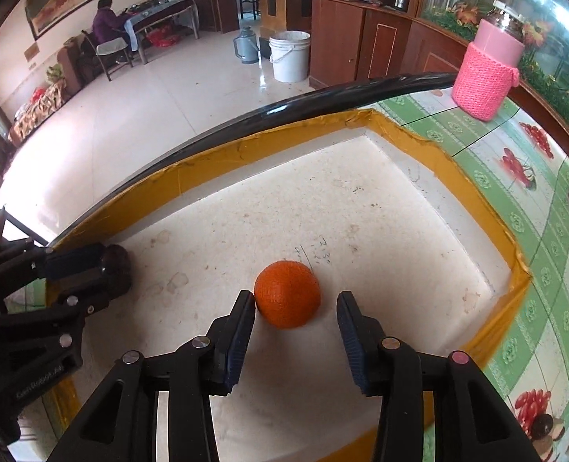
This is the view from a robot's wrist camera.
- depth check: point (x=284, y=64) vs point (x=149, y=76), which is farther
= point (x=149, y=76)
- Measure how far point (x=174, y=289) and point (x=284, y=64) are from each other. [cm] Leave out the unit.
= 179
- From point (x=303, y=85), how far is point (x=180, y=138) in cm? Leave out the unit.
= 96
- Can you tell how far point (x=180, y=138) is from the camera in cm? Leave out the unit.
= 133
